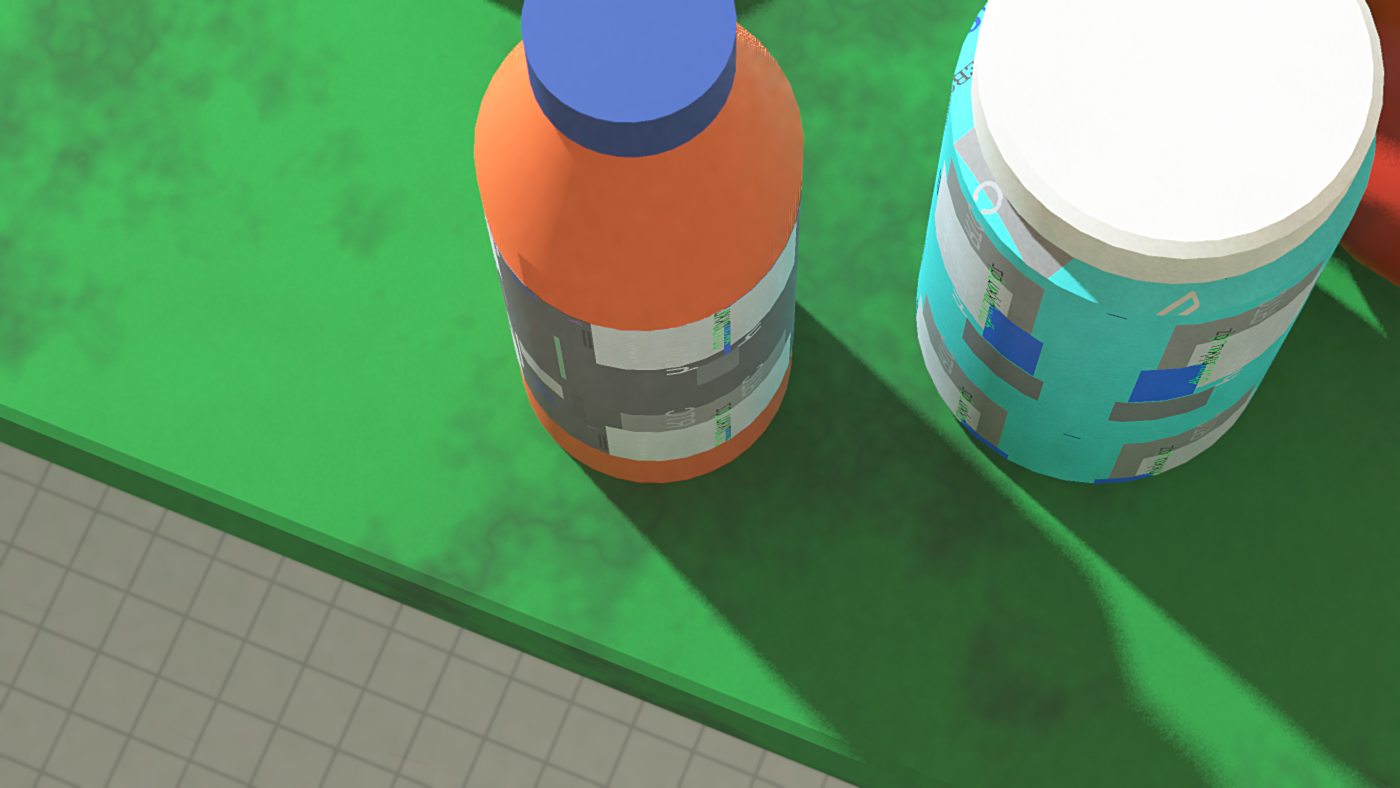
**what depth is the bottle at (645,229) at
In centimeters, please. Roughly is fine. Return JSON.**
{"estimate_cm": 44}

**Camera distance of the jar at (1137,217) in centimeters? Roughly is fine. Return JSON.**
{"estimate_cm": 43}

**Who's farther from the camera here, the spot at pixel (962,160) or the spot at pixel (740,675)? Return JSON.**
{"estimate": "spot at pixel (740,675)"}

